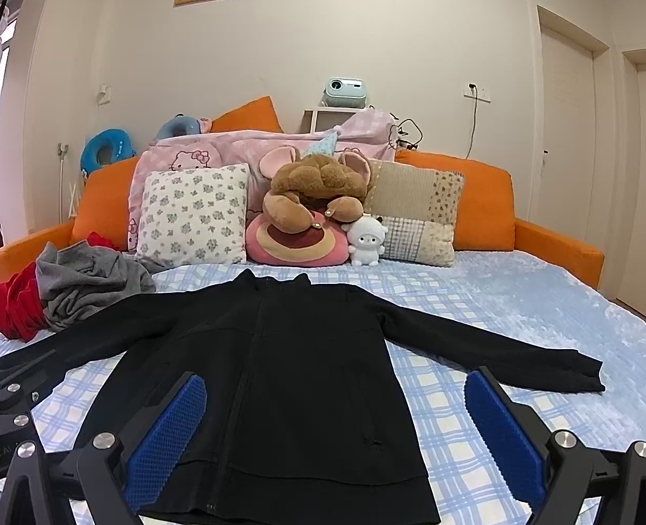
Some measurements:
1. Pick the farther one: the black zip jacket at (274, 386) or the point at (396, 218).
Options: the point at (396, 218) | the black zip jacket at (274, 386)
the point at (396, 218)
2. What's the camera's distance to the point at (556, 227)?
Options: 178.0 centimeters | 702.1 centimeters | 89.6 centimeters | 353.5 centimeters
178.0 centimeters
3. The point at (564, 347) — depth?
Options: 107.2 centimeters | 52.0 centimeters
52.0 centimeters
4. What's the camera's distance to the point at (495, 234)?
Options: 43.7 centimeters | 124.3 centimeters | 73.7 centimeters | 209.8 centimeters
124.3 centimeters
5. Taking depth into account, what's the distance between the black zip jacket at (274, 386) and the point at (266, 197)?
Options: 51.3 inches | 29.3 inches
29.3 inches
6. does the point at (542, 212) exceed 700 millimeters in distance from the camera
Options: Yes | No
Yes
